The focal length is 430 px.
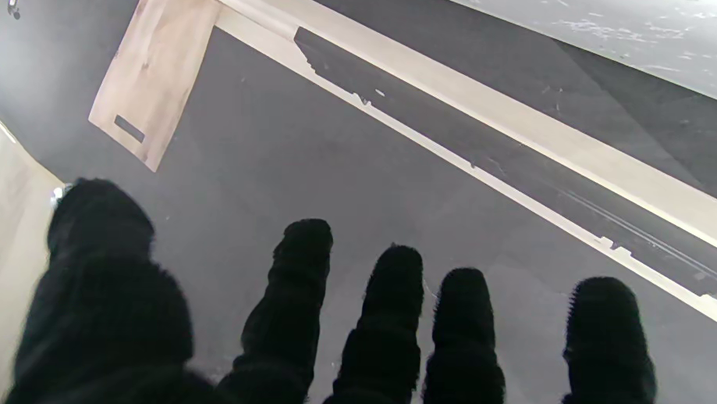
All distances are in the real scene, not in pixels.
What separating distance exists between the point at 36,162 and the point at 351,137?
1.921 feet

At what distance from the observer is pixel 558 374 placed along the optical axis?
0.479 metres

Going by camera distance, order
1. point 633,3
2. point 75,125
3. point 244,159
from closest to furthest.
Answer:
point 633,3 → point 244,159 → point 75,125

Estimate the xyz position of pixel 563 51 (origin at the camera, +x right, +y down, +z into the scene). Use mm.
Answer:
(207, -152, 466)

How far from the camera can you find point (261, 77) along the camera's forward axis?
624 millimetres

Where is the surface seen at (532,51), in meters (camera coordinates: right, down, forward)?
(0.181, -0.157, 0.478)

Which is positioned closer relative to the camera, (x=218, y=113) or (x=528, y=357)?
(x=528, y=357)

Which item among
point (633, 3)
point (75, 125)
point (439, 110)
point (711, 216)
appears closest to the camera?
point (633, 3)

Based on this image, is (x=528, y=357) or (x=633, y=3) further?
(x=528, y=357)

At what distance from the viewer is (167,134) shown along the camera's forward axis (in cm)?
67.3

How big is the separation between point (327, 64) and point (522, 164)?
0.280 metres

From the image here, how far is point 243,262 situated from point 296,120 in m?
0.219

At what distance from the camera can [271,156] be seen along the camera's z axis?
0.609 metres

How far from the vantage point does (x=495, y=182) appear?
19.86 inches

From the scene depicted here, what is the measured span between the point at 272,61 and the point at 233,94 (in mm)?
80

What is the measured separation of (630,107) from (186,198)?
1.902 feet

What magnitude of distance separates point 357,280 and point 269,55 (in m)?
0.346

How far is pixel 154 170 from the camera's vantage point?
673 millimetres

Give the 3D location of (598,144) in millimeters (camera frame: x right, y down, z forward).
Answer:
(239, -57, 461)

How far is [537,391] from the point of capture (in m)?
0.485

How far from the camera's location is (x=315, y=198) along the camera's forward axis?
0.584 meters

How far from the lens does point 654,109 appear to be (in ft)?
1.450

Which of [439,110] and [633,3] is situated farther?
[439,110]
